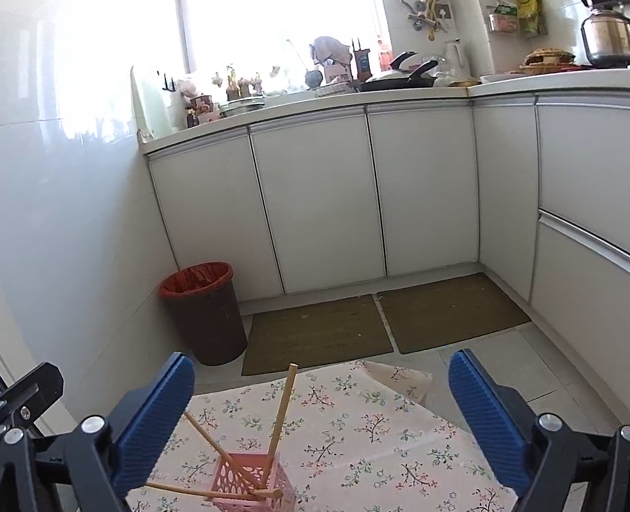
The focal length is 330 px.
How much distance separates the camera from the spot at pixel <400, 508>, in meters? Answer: 0.303 meters.
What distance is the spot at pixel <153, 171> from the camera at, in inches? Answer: 42.3 inches.
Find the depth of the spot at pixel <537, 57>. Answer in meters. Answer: 0.853 meters.
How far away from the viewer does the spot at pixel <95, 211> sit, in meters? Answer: 0.741 meters.
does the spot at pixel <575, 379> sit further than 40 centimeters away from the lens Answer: Yep.
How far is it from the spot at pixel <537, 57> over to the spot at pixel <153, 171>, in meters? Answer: 1.516 meters.
